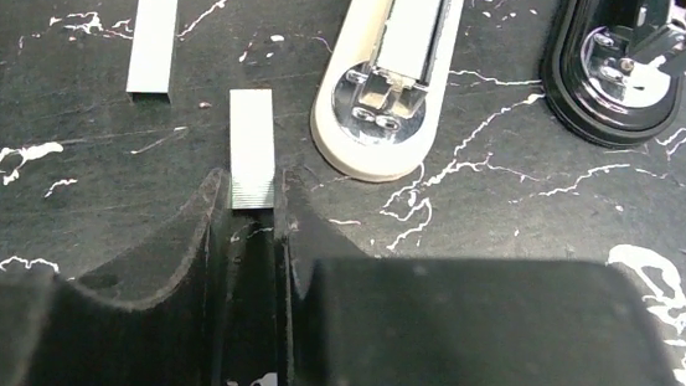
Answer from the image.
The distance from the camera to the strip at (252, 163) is 15.7 centimetres.
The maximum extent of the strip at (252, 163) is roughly 3.7 centimetres.
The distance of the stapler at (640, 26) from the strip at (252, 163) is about 12.0 centimetres.
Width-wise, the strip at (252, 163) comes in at 1.2 centimetres.
